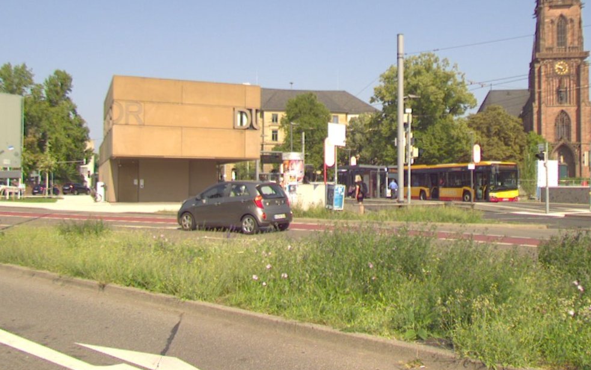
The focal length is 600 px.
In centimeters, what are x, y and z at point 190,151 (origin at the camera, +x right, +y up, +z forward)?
(-651, 203, 3769)

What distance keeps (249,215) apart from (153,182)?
82.6 feet

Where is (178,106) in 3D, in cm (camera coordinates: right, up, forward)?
(-721, 478, 3746)

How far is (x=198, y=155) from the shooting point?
1491 inches

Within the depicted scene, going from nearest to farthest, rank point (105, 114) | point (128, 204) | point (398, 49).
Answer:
1. point (398, 49)
2. point (128, 204)
3. point (105, 114)

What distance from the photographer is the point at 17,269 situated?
30.5 feet

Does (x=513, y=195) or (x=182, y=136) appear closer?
(x=182, y=136)

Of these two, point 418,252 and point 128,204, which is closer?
point 418,252

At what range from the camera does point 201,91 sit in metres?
38.0

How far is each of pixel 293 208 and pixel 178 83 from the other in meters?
22.7

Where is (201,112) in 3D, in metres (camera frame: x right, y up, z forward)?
(-5.89, 4.47, 37.93)

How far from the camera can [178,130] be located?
37.5m

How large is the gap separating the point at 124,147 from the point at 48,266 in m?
28.3

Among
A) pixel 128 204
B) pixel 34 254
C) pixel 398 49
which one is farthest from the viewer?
pixel 128 204

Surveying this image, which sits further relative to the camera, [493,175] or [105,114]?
[105,114]

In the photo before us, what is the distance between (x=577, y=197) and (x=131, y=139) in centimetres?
3295

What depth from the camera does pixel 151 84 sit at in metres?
36.9

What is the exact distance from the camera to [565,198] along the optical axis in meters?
46.5

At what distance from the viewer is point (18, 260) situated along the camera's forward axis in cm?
955

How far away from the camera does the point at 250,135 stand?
39.0 m

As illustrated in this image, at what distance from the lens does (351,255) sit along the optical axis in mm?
7724

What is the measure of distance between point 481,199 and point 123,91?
24758 mm

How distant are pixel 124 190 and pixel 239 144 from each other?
8163 millimetres
